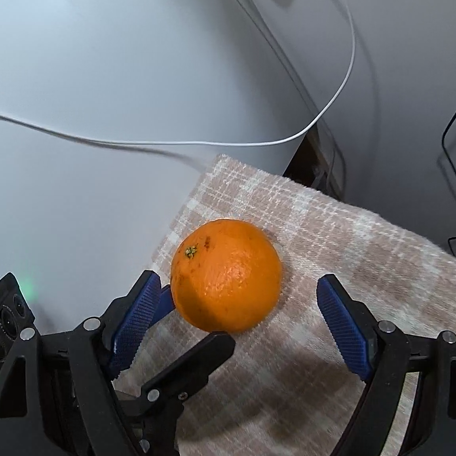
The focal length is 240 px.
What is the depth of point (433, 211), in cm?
34.4
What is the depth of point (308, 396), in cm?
10.7
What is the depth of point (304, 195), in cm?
16.7
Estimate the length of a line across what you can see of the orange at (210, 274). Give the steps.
True size ≈ 6.4 cm
Edge pixels: (170, 272), (282, 278)
Size in the image = √((282 - 170)² + (278 - 272)²) = 112 px
